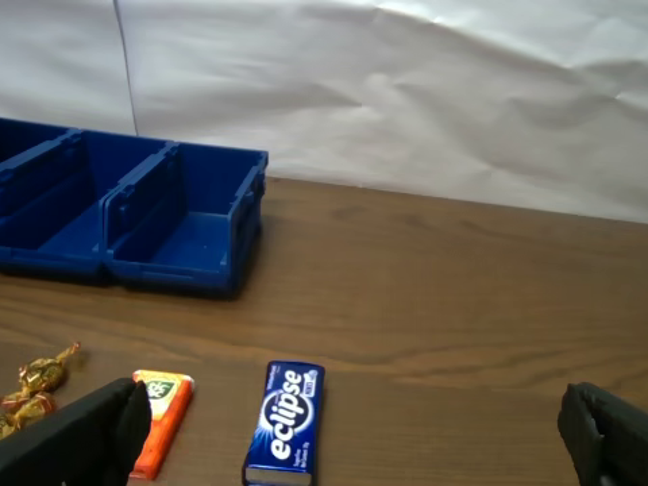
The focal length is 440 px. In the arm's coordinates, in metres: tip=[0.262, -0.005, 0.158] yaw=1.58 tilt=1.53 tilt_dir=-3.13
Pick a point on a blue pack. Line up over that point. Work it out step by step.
Blue pack: at (282, 452)
Spot straight below the gripper: below the picture
Error right in the picture: about -0.026 m
Error up in the picture: about 0.079 m
Picture right, in the arm's axes = (cos(yaw), sin(yaw)) = (cos(1.58), sin(1.58)) = (-0.009, 1.000)
Picture up, in the arm's axes = (-sin(yaw), cos(yaw)) = (-1.000, -0.009)
Move = error right * picture right + error up * picture up = -0.026 * (-0.009, 1.000) + 0.079 * (-1.000, -0.009) = (-0.079, -0.027) m
Goal = tip + move = (0.262, -0.005) + (-0.079, -0.027) = (0.183, -0.032) m
Length of the move = sqrt((-0.079)^2 + (-0.027)^2) = 0.083 m
Lined up to begin with (within 0.02 m)? 0.083 >= 0.02, so no
